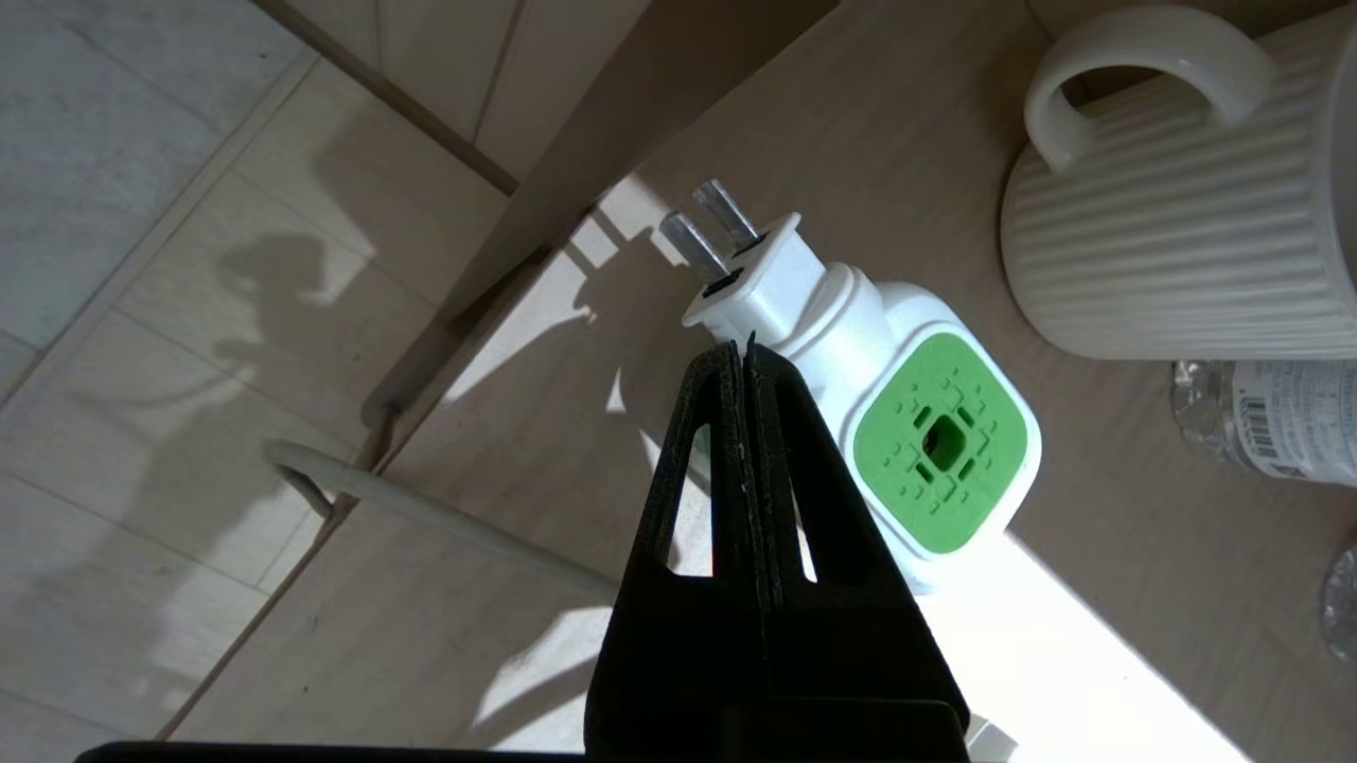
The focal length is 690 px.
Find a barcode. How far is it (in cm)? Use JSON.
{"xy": [1251, 406], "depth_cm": 25.2}
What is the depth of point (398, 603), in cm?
17.7
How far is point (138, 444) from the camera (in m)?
0.837
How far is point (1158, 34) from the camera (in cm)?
17.0
